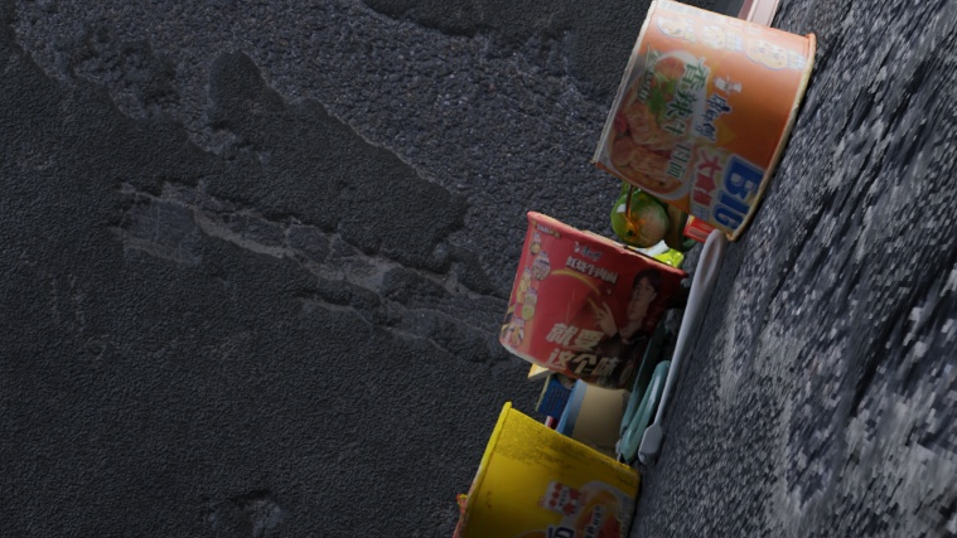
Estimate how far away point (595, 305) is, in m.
1.20
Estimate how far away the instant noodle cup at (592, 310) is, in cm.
92.2
